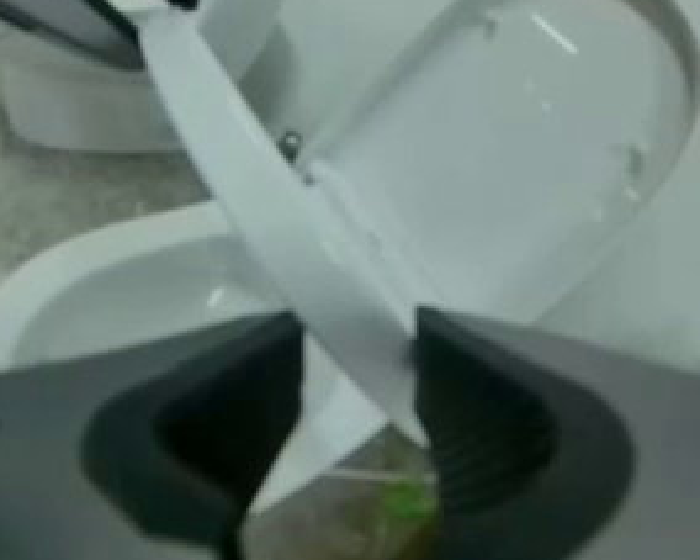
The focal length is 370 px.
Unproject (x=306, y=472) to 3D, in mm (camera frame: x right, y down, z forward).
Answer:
(-42, 197, 391)

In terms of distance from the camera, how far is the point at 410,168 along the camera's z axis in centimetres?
51.6

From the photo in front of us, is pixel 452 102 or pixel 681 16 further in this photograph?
pixel 452 102

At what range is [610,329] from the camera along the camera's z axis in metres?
0.620

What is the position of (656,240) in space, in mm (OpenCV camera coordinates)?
(497, -24, 514)

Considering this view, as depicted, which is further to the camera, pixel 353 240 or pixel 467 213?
pixel 353 240

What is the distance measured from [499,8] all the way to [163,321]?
2.088ft

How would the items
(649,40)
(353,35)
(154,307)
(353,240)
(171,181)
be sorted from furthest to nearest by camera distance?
(171,181) → (353,35) → (353,240) → (154,307) → (649,40)

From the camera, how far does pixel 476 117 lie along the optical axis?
1.448 ft

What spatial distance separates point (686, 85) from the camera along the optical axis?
29.2 centimetres

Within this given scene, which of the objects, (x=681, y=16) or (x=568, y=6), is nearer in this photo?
(x=681, y=16)

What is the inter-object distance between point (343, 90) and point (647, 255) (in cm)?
74.7

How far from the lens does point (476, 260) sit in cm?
49.8

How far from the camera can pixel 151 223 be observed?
1.423 feet

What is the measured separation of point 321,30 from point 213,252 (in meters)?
0.705

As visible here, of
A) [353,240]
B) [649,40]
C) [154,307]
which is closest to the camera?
[649,40]

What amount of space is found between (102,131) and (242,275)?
68.2cm

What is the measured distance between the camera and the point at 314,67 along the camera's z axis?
879 millimetres

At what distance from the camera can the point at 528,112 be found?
404 millimetres

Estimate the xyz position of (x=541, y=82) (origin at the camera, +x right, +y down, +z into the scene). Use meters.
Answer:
(0.245, -0.229, 0.383)

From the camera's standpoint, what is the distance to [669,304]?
53.5 cm

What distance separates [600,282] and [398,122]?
0.457 meters

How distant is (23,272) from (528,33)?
25.87 inches
